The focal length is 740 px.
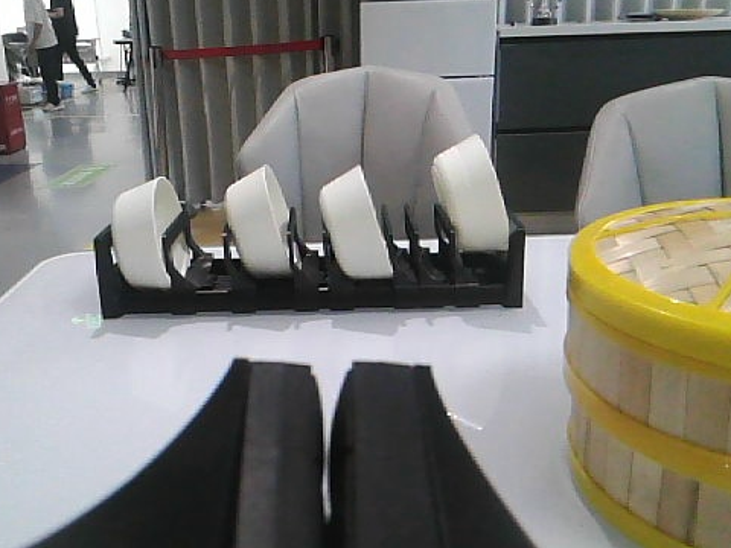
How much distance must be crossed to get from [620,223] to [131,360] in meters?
0.40

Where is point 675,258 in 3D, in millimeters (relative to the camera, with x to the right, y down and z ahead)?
(159, -9, 395)

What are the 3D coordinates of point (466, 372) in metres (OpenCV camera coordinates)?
(0.080, 0.078, 0.602)

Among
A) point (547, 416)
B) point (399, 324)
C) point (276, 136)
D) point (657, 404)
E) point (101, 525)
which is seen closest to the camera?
point (101, 525)

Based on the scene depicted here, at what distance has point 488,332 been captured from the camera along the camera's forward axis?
670 mm

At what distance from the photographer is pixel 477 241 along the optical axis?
28.52 inches

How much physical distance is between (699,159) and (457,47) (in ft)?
7.32

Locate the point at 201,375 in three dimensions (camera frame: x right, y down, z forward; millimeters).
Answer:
(-132, 82, 600)

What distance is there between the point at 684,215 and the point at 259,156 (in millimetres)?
1139

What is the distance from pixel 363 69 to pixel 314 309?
1.00 meters

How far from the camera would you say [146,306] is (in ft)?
2.34

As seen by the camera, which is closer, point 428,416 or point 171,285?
point 428,416

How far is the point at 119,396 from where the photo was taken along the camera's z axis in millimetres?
569

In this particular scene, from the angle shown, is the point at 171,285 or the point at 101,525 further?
the point at 171,285

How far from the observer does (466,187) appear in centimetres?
70.9

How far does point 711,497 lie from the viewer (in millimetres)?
369

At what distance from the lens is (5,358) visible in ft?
2.08

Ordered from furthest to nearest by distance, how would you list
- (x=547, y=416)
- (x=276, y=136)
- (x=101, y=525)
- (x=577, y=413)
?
(x=276, y=136), (x=547, y=416), (x=577, y=413), (x=101, y=525)

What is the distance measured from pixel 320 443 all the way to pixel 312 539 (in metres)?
0.02

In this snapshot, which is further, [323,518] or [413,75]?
[413,75]

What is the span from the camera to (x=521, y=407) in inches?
21.55

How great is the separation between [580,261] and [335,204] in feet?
1.06

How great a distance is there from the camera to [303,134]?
1.55 metres
